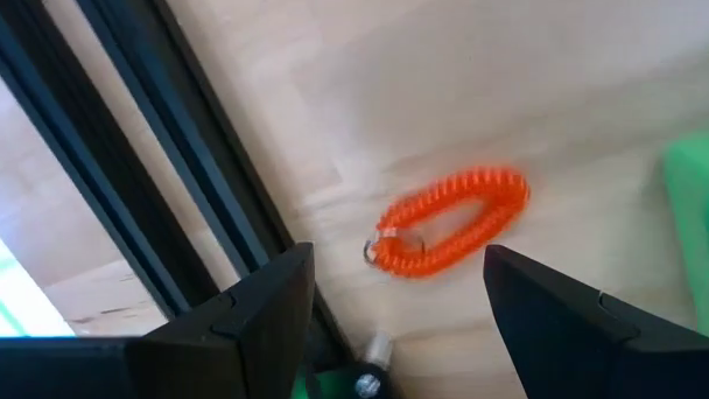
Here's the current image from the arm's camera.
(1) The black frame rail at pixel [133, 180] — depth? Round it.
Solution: 0.17 m
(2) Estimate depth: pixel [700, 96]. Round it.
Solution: 0.11 m
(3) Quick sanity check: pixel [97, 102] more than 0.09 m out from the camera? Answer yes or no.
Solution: yes
